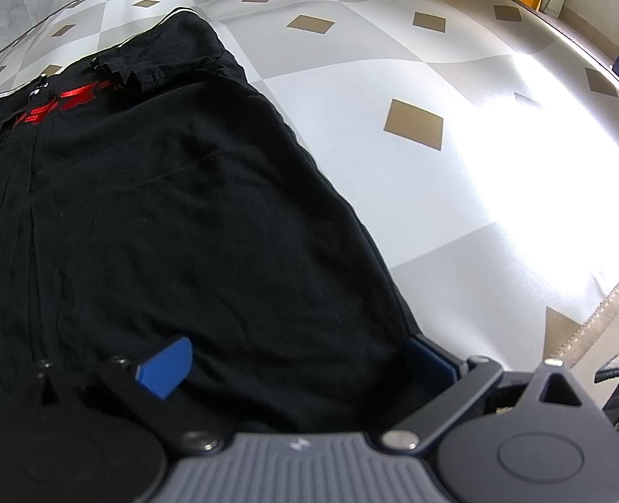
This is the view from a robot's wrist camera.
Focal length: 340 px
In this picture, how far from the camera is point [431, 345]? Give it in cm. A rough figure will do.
Its depth is about 12 cm.

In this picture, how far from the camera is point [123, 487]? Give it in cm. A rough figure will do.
Its depth is about 4 cm.

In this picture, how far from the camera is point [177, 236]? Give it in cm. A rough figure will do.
Its depth is about 17 cm.

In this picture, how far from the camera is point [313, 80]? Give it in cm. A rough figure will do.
Its depth is about 25 cm.

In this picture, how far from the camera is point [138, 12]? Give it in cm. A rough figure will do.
Its depth is about 44 cm.

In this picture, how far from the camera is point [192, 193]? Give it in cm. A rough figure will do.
Its depth is about 19 cm.

